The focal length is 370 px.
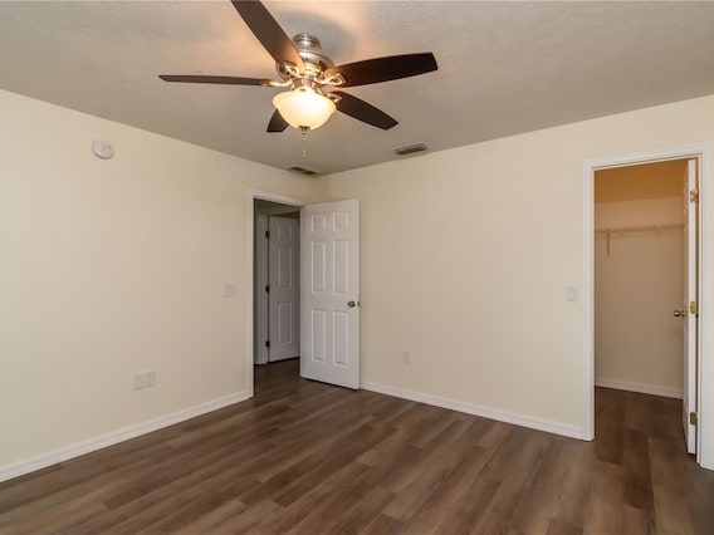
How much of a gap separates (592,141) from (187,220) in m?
3.38

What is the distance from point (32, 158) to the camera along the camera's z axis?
249cm

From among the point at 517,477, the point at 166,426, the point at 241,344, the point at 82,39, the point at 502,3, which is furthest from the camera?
the point at 241,344

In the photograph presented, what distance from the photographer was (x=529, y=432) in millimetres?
2977

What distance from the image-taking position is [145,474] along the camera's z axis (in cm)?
242

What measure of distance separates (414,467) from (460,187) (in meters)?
2.37

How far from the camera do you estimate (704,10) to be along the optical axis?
160 cm

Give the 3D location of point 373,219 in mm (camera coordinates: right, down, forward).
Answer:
(189, -530, 4092)

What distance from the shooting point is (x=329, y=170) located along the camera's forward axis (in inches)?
168

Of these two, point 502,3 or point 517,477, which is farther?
point 517,477

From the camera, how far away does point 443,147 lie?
3.46 metres

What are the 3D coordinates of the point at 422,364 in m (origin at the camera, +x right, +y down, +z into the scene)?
(0.66, 0.96, 3.69)

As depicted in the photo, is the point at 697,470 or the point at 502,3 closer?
the point at 502,3

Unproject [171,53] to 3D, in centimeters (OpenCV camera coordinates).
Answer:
(-97, -112, 196)

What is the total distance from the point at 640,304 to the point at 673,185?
127cm

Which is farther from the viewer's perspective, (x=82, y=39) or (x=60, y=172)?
(x=60, y=172)

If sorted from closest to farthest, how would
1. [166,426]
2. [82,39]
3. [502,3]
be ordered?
[502,3] < [82,39] < [166,426]

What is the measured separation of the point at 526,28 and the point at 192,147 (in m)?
2.79

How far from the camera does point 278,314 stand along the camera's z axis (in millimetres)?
5399

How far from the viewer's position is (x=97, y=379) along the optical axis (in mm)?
2779

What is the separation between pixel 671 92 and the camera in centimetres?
236

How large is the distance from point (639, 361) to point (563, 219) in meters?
2.18

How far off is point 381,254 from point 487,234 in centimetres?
115
